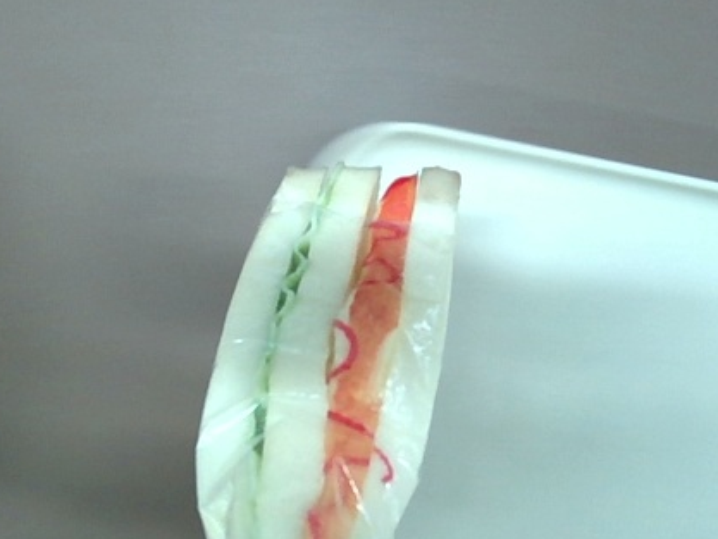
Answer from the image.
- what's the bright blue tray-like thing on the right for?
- It's white, not blue; use unclear.
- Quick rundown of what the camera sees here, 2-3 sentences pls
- A layered sandwich in clear wrap stands in the foreground, with white bread, a green layer and an orange-red layer with thin red strands. Behind it on the right is a white tray-like surface with a rounded corner. The rest of the background is plain blurry grey.
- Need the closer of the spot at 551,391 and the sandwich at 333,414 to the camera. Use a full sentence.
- Looking at the spot at 551,391 and the sandwich at 333,414, what sits nearer the lens is the sandwich at 333,414.
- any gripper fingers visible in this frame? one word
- No
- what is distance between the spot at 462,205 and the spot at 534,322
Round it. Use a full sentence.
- Between the spot at 462,205 and the spot at 534,322, the distance is 2 in.
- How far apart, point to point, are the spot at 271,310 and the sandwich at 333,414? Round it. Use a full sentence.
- The spot at 271,310 and the sandwich at 333,414 sit about 1 in from each other.
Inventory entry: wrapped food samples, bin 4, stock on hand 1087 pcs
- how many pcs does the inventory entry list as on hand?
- The entry lists 1087 pcs on hand.
